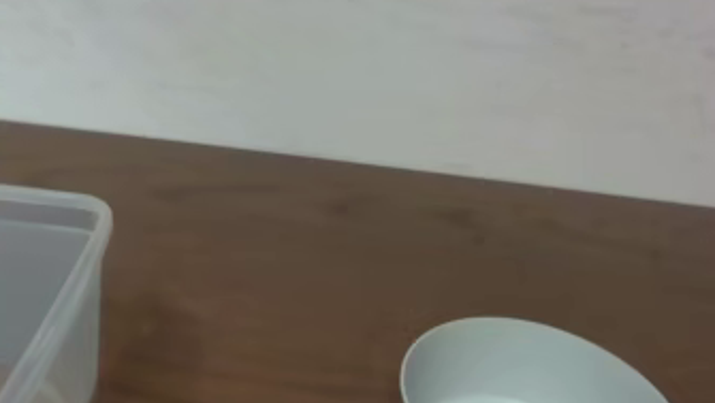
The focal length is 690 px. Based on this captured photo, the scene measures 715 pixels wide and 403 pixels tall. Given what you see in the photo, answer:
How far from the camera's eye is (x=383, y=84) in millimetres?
592

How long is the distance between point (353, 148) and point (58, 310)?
40.8 cm

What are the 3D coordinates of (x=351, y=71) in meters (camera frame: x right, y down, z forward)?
(-0.007, -0.107, 0.586)

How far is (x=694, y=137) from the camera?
2.022 feet

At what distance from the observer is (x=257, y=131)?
24.00 inches

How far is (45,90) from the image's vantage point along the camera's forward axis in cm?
59.0

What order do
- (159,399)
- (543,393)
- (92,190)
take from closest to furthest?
(159,399), (543,393), (92,190)

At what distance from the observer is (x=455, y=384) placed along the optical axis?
0.360m

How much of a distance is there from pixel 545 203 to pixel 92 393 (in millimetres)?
413

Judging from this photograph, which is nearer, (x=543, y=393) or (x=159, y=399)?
(x=159, y=399)

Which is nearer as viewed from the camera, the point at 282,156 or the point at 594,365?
the point at 594,365

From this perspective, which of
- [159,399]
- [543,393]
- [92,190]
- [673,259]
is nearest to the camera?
[159,399]

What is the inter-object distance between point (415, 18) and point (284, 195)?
0.174 metres

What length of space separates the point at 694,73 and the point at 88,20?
0.492m

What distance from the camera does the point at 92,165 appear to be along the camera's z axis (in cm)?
55.1

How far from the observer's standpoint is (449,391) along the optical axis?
359mm

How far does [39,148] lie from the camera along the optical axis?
565 millimetres

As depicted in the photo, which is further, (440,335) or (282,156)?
(282,156)

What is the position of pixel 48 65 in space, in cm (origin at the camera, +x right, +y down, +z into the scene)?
(-26.8, -11.9, 58.0)

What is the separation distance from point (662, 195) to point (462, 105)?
19.8 cm

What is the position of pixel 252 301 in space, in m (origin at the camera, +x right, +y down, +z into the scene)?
(-0.065, 0.062, 0.419)

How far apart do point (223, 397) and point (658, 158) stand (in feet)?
1.471

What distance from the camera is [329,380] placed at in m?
0.367
